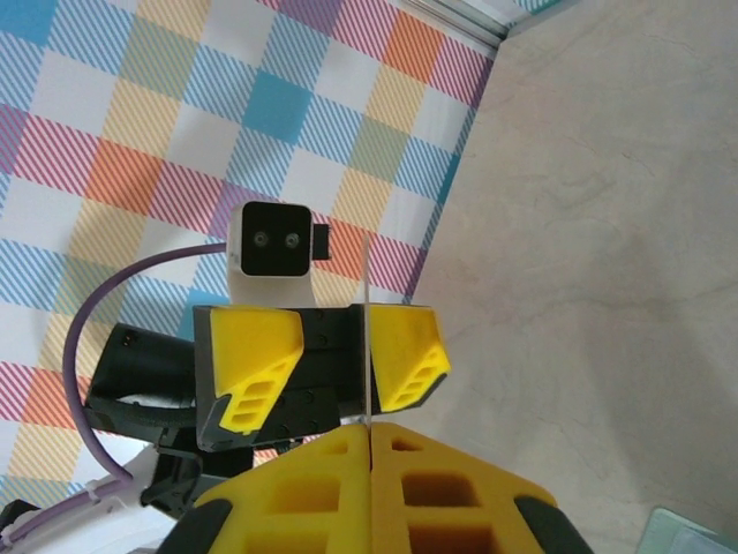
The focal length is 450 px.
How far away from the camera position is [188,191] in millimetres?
689

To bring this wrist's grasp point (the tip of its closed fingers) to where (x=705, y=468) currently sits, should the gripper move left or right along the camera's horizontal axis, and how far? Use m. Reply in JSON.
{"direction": "right", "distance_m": 0.222}

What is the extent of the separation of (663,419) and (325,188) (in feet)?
1.873

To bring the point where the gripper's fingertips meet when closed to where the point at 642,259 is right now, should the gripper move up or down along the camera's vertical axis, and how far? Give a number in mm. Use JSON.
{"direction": "up", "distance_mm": 52}

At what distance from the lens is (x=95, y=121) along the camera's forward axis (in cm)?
63.4

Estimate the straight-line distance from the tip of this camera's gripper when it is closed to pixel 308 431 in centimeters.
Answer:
14.5

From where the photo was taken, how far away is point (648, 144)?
1.336 feet

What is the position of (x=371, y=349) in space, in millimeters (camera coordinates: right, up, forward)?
(4, -35, 224)

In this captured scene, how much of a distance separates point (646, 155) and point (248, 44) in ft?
1.853

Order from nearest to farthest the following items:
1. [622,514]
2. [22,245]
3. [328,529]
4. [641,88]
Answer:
[328,529] → [622,514] → [641,88] → [22,245]

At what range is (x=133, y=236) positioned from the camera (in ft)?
2.218

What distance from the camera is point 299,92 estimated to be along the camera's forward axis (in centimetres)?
71.6

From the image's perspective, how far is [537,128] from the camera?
1.862 ft

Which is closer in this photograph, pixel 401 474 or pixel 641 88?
pixel 401 474

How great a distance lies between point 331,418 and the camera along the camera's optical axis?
23.6cm

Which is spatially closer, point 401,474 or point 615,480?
point 401,474

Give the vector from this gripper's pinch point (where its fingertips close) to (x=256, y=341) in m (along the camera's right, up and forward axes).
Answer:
(-0.041, 0.012, 0.073)

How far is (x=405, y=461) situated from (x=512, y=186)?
55.9 cm

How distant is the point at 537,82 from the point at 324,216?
374mm

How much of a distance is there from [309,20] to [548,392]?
63.5 cm

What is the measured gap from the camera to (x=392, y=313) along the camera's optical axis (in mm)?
217

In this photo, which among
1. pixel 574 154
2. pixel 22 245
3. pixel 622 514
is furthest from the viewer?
pixel 22 245

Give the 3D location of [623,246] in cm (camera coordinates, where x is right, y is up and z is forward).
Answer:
(23.2, 2.9, 40.1)

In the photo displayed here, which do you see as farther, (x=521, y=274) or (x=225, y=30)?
(x=225, y=30)

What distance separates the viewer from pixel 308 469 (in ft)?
0.236

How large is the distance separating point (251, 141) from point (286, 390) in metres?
0.562

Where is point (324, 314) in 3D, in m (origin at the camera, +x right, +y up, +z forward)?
(-0.022, -0.020, 0.256)
